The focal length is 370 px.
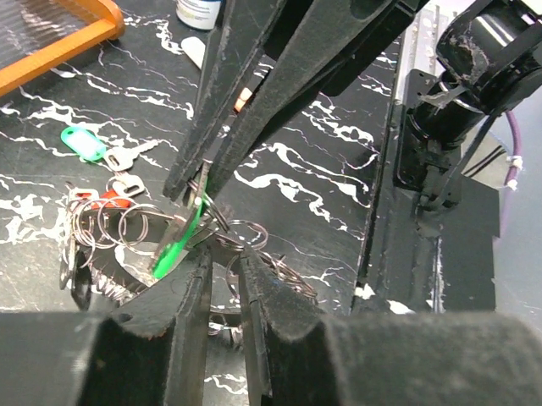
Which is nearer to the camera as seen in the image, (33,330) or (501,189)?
(33,330)

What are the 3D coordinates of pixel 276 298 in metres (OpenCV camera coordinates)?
(0.001, 0.023, 0.088)

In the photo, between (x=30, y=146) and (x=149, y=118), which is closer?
(x=30, y=146)

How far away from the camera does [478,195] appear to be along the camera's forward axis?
0.412 meters

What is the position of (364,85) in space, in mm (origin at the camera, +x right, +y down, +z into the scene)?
(114, -145, 466)

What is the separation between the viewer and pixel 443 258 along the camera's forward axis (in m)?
0.356

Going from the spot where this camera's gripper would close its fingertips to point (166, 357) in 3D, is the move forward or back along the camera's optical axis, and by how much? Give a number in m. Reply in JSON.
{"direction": "back", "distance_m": 0.094}

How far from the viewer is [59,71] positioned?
35.4 cm

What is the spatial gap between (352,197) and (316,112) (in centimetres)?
11.1

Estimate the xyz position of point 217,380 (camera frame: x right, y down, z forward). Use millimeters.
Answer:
(-37, 123, 249)

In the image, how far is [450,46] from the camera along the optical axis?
0.355 meters

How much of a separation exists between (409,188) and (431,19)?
1.195ft

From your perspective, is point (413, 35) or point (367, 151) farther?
point (413, 35)

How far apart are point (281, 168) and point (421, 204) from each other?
5.66 inches

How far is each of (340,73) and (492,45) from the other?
249 mm

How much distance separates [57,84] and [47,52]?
3.0 centimetres

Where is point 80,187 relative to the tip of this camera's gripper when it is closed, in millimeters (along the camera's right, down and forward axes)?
(-142, -32, 146)

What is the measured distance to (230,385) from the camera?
250mm

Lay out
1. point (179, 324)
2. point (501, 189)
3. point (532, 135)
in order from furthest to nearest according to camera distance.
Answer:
point (532, 135) > point (501, 189) > point (179, 324)

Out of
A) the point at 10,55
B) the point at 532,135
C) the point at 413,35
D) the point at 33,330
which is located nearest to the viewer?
the point at 33,330

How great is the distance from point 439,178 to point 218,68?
34.7 cm

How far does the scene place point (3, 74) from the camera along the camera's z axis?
0.306 metres

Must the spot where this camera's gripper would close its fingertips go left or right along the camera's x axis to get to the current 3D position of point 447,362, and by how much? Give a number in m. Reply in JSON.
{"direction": "right", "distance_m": 0.034}

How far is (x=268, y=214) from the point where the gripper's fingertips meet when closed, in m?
0.184

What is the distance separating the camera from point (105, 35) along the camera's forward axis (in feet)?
1.212

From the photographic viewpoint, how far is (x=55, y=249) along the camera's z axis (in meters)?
0.262

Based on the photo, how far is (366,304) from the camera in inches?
12.37
